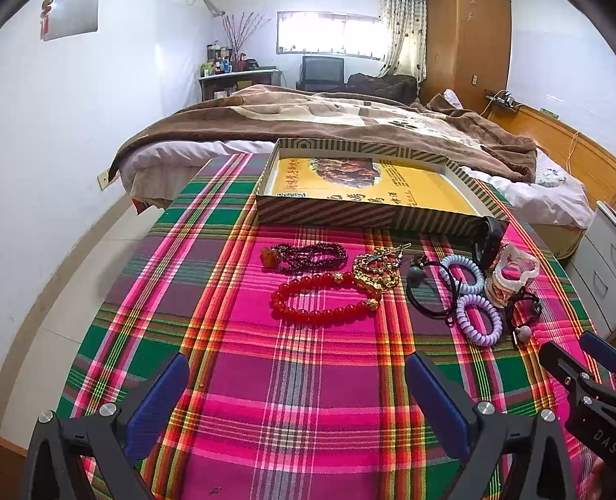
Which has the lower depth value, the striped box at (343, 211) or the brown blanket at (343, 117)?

striped box

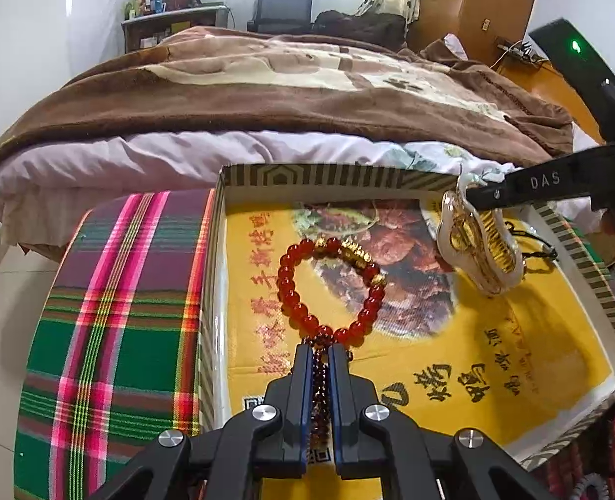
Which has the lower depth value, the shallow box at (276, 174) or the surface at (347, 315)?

surface at (347, 315)

